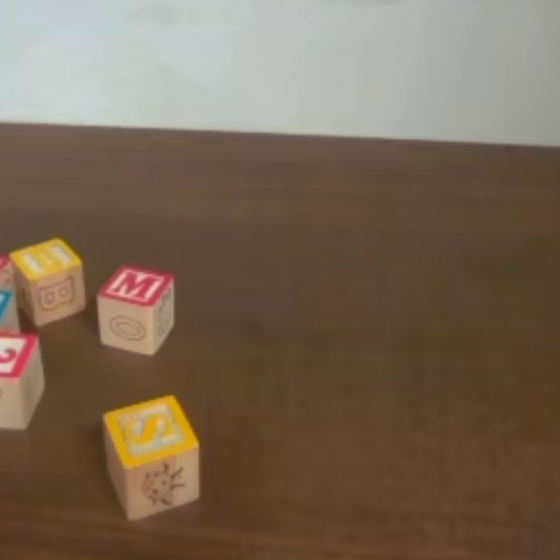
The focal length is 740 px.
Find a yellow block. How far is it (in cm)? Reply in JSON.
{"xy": [147, 426], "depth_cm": 29.5}
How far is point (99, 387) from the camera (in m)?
0.358
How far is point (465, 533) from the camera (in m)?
0.290
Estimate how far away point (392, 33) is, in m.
0.585
